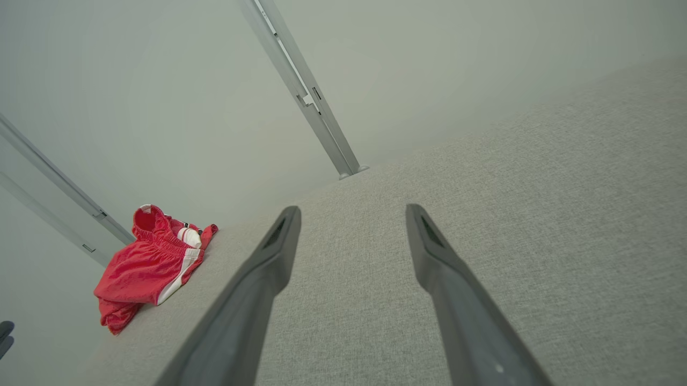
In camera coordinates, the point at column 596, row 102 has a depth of 31.9 cm.
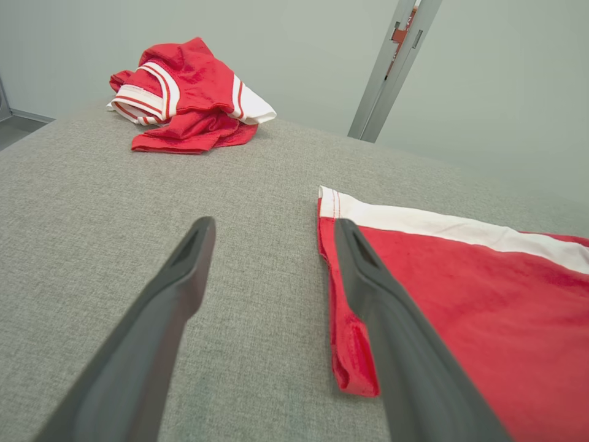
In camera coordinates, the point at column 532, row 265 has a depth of 25.1 cm.
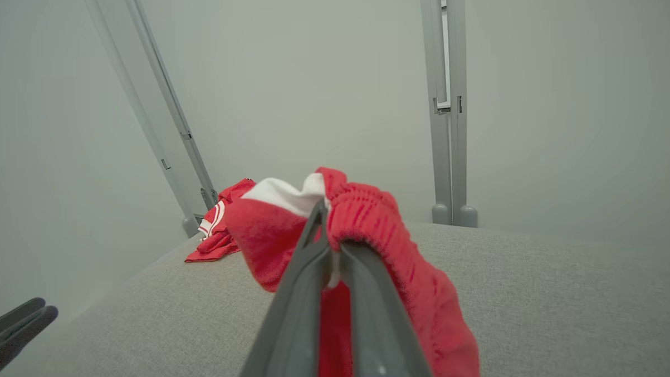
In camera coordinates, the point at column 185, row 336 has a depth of 30.6 cm.
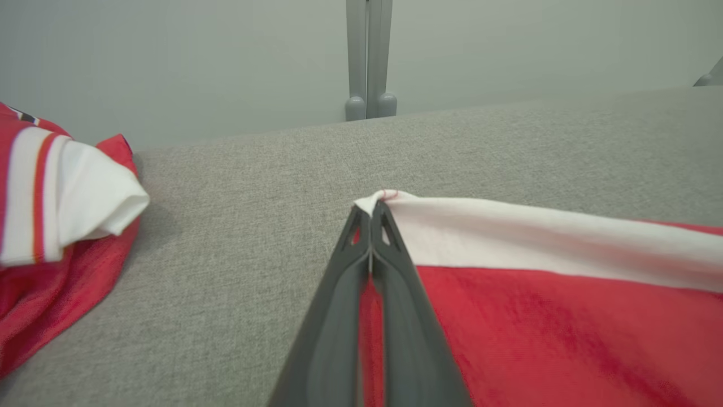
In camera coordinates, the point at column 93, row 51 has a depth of 38.7 cm.
